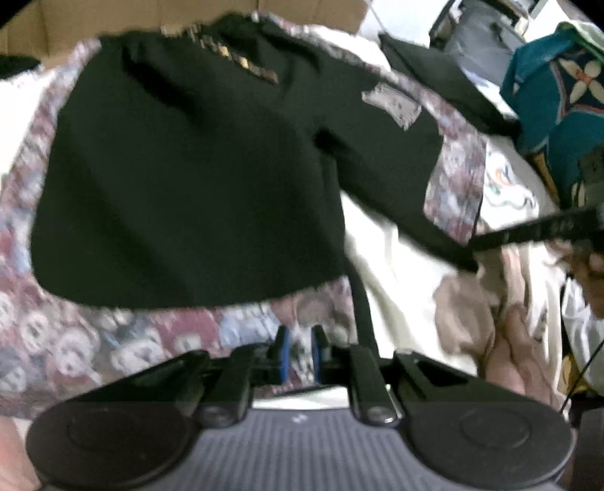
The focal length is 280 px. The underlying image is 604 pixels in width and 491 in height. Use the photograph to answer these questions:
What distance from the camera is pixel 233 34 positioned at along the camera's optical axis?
1.031 feet

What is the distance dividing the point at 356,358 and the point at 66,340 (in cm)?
18.3

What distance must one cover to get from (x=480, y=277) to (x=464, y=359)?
8.5 centimetres

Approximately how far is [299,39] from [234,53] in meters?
0.125

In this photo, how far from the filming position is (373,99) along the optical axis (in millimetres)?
320

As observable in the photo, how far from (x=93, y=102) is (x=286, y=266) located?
0.966 feet

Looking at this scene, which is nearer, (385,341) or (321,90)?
(385,341)

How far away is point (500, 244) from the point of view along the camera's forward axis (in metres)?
0.207

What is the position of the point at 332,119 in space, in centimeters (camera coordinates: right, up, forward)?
(3.8, 15.6, 26.6)

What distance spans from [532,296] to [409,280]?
213 mm

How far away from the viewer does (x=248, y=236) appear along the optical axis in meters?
0.193

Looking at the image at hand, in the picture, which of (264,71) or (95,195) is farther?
(264,71)

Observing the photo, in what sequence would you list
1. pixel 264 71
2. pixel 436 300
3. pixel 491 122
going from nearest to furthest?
pixel 436 300 < pixel 264 71 < pixel 491 122

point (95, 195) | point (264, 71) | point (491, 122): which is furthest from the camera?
point (491, 122)

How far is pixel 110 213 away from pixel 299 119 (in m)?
0.197

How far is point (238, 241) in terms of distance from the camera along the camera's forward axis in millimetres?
191

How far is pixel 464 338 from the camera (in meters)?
0.207

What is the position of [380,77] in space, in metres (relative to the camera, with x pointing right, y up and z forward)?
(0.135, 0.299, 0.352)

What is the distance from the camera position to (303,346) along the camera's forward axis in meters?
0.173

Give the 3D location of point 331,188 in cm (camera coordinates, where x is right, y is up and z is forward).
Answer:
(3.0, 6.4, 22.4)

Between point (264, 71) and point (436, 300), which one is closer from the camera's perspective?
point (436, 300)

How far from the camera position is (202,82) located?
24.5 centimetres

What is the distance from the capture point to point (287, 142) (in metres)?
0.234
